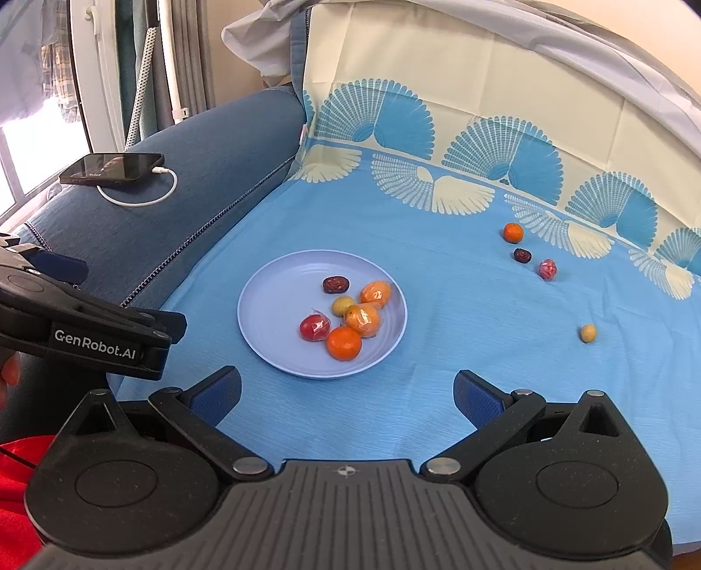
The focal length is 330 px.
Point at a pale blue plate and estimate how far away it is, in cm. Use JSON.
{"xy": [272, 316], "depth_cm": 39.6}
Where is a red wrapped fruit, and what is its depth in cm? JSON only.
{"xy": [313, 327], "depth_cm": 36.5}
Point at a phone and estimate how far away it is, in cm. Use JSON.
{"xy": [112, 168], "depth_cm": 33.2}
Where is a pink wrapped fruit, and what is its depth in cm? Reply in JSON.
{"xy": [546, 268], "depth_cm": 46.7}
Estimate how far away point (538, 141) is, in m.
0.56
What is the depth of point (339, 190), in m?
0.64
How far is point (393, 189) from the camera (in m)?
0.65
